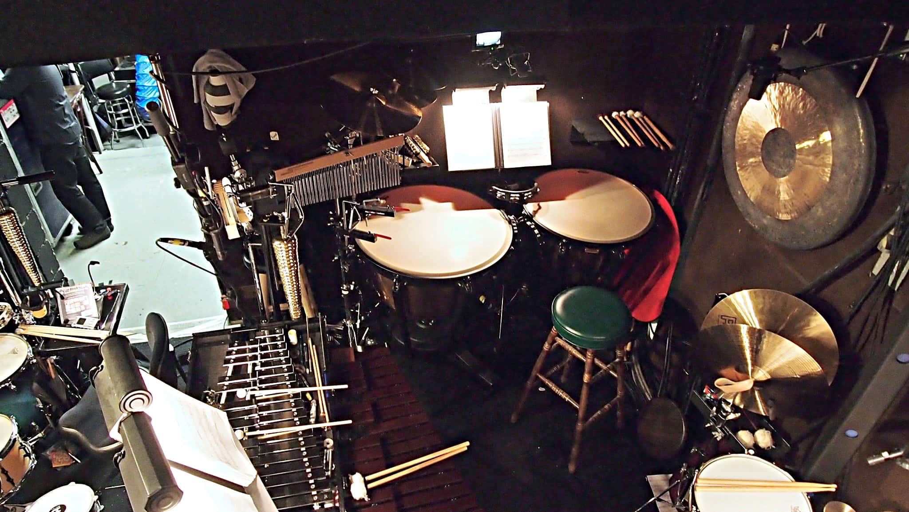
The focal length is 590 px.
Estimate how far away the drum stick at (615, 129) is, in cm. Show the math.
Edges: (600, 114), (627, 147)
Physical size parallel to the image plane ~ 27.8 cm
Size in the image = sqrt((627 - 600)**2 + (147 - 114)**2) = 43 px
Depth = focal length * physical size / size in the image = 590 * 27.8 / 43 = 381.4 cm
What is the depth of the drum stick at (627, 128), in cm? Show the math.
Edges: (613, 111), (644, 146)
Physical size parallel to the image plane ~ 30.5 cm
Size in the image = sqrt((644 - 613)**2 + (146 - 111)**2) = 47 px
Depth = focal length * physical size / size in the image = 590 * 30.5 / 47 = 382.9 cm
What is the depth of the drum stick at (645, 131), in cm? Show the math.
Edges: (628, 110), (664, 149)
Physical size parallel to the image plane ~ 34.8 cm
Size in the image = sqrt((664 - 628)**2 + (149 - 110)**2) = 53 px
Depth = focal length * physical size / size in the image = 590 * 34.8 / 53 = 387.4 cm
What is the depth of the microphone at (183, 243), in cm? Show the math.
Edges: (157, 239), (205, 246)
Physical size parallel to the image plane ~ 25.1 cm
Size in the image = sqrt((205 - 157)**2 + (246 - 239)**2) = 49 px
Depth = focal length * physical size / size in the image = 590 * 25.1 / 49 = 302.2 cm
